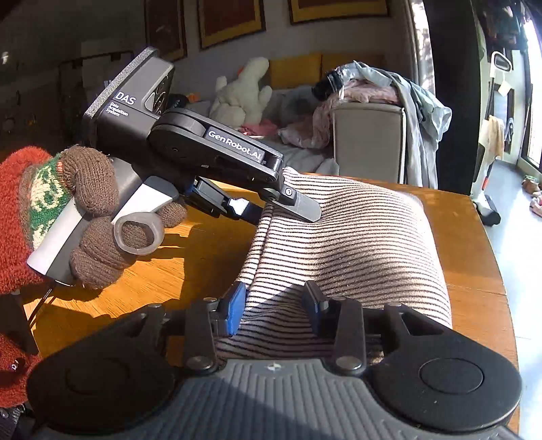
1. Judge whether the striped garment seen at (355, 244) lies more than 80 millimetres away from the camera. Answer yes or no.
Yes
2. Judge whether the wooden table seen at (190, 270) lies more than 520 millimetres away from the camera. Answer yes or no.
No
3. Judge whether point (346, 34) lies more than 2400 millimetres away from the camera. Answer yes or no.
No
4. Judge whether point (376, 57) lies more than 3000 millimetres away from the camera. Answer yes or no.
No
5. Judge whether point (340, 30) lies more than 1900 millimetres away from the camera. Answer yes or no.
No
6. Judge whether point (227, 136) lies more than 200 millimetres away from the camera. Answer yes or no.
No
